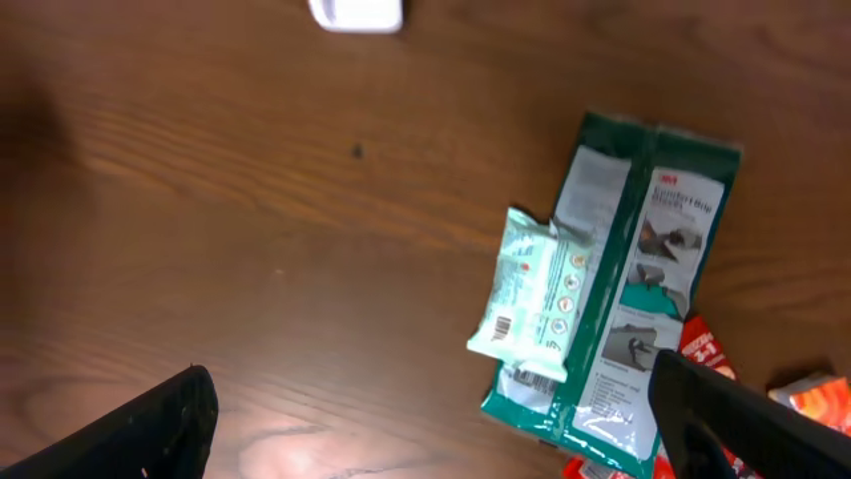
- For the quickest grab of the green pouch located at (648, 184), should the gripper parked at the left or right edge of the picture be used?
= right
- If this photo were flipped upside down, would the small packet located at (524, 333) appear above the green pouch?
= yes
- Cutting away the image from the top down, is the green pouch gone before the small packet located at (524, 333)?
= yes
